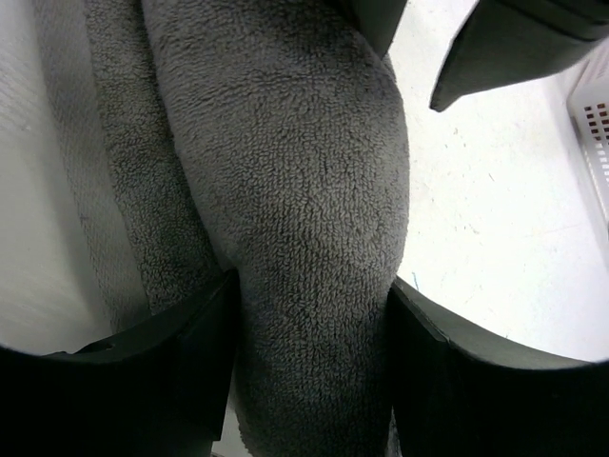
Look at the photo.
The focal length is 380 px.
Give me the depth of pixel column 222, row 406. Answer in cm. I'd estimate 11.4 centimeters.
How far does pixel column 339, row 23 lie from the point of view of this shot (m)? Somewhere near 0.103 meters.
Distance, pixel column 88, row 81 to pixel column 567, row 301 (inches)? Around 19.3 inches, point to point.
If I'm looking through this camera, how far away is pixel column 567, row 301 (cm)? I'd estimate 42.3 centimeters.
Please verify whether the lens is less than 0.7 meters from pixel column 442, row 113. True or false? True
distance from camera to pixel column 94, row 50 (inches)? It's 5.2 inches away.
